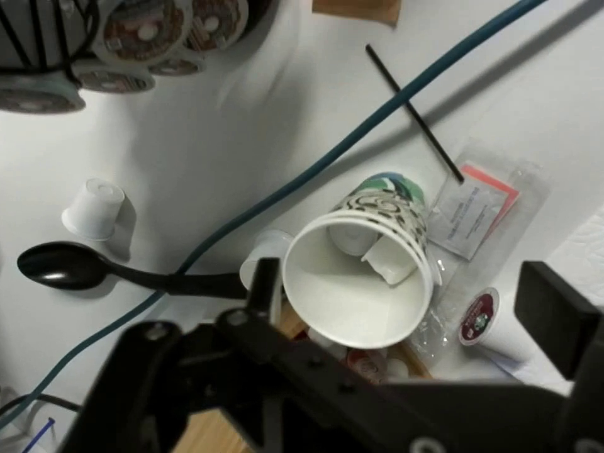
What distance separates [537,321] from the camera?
0.479 ft

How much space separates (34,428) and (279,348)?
82.9cm

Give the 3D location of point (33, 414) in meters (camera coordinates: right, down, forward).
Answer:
(-0.419, 0.295, 0.729)

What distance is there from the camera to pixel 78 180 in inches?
18.92

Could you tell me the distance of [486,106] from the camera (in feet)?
1.035

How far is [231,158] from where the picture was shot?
403 mm

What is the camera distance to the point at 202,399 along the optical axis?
0.380ft

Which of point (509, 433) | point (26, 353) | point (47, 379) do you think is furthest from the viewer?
point (26, 353)

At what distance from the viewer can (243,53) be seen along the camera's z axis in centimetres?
35.9

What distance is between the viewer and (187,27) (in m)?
0.232

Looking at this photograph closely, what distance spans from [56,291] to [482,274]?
495 millimetres

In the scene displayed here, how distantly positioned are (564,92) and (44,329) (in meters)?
0.644

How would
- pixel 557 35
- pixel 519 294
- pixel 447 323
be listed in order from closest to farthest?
pixel 519 294, pixel 557 35, pixel 447 323

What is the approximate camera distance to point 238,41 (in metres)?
0.354

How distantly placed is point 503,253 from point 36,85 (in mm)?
324

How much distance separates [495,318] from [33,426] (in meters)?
0.745

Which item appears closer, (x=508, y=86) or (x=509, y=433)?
(x=509, y=433)

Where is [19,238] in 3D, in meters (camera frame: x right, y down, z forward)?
(-0.337, 0.015, 0.557)

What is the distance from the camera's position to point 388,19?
31.1 centimetres

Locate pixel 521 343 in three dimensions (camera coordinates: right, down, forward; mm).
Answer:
(167, 90, 349)

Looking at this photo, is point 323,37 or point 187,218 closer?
point 323,37

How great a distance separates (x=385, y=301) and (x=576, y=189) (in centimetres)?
16.0

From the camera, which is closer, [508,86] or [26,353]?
[508,86]
